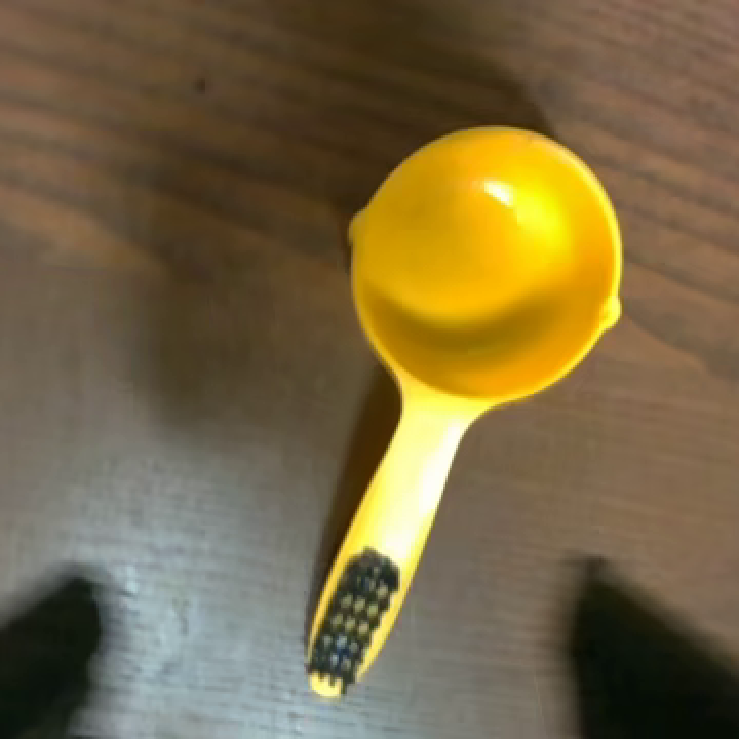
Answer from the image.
The gripper should steer clear of the yellow scoop at pixel (485, 232). Does that mean moving down or up in the image?
[A] down [B] up
Answer: [A] down
If the gripper stays put, does the yellow scoop at pixel (485, 232) need to shift left to align with it?
[A] No [B] Yes
Answer: [B] Yes
